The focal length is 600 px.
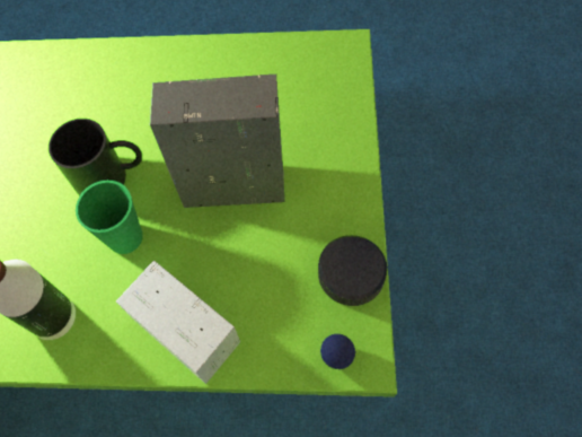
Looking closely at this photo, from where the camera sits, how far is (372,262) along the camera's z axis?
76.0 centimetres

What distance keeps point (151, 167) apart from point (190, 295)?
0.797ft

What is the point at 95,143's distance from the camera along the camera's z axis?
840 mm

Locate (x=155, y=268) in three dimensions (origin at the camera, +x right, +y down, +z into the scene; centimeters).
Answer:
(-16.4, 6.0, 72.2)

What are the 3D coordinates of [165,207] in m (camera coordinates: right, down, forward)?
(-0.177, -0.016, 0.838)

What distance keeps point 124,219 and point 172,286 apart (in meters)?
0.100

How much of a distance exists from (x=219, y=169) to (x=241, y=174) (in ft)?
0.101

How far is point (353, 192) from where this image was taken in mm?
840

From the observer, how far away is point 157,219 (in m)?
0.830

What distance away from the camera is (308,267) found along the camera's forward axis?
0.797m

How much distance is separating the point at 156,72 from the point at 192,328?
1.461ft

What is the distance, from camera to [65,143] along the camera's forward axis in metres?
0.808

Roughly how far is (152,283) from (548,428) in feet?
4.108

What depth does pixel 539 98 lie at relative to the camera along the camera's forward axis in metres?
1.978

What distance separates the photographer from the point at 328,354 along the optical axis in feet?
2.341

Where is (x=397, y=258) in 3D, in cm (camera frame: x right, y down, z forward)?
(30.4, 11.2, 176.4)

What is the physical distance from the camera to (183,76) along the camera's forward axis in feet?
3.059

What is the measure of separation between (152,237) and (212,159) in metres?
0.168
